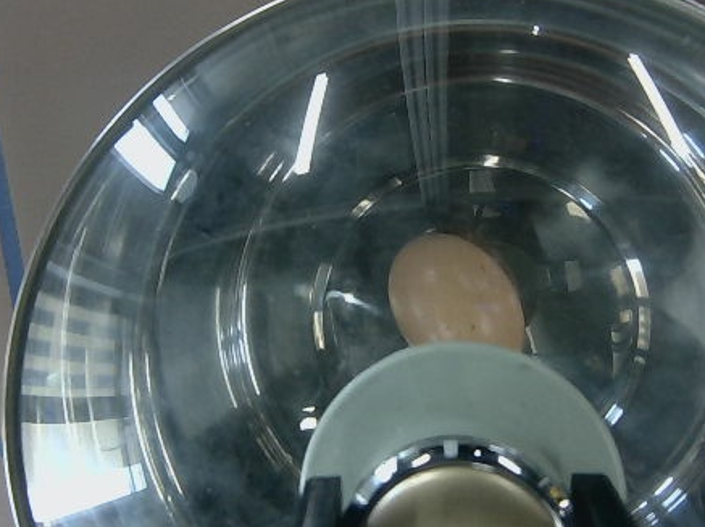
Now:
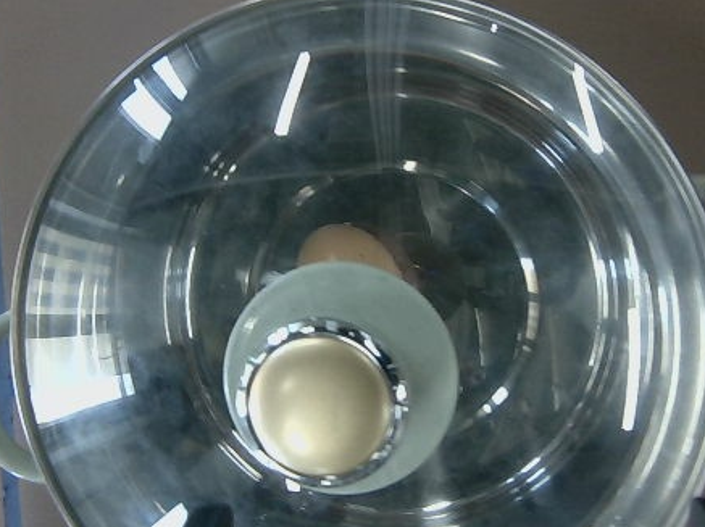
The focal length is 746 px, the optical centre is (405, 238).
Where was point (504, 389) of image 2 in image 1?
[617, 407]
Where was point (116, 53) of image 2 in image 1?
[133, 64]
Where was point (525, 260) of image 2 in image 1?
[631, 261]
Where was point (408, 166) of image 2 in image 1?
[484, 161]
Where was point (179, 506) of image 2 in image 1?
out of view
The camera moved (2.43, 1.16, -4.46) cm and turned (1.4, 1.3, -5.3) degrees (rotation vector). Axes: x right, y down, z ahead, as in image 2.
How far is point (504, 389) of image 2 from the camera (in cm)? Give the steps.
Match in image 1: (617, 407)
Lens distortion: small
Corrected for the turn = (617, 407) rotated by (-1.4, -1.3, 5.3) degrees = (583, 443)
Parallax in x = 583 - 504 = 79 px
Pixels from centre = 583 - 405 = 178 px
Depth = (focal length · move right - pixels from centre · move ahead) / parallax = (746 · 2.43 - 178 · (-4.46)) / 79 = (1812.78 - (-793.88)) / 79 = 2606.66 / 79 = 33.0 cm
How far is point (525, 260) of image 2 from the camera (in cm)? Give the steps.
Match in image 1: (631, 261)
Lens distortion: small
Corrected for the turn = (631, 261) rotated by (-1.4, -1.3, 5.3) degrees = (609, 299)
Parallax in x = 609 - 525 = 84 px
Pixels from centre = 609 - 405 = 204 px
Depth = (focal length · move right - pixels from centre · move ahead) / parallax = (746 · 2.43 - 204 · (-4.46)) / 84 = (1812.78 - (-909.84)) / 84 = 2722.62 / 84 = 32.4 cm
